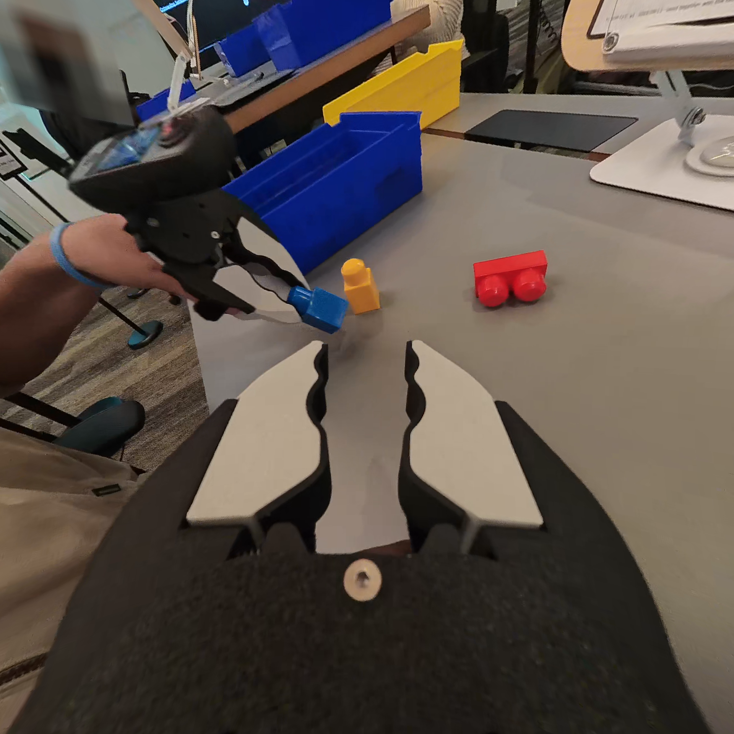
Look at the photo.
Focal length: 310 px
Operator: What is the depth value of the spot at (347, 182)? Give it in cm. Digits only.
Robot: 41.2
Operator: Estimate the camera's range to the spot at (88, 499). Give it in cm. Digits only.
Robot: 29.2
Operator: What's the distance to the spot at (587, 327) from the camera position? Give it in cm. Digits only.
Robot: 26.6
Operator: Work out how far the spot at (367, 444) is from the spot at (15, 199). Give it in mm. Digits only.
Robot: 5410
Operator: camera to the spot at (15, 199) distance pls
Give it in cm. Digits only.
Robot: 344.1
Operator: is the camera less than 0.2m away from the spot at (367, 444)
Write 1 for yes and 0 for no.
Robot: 0
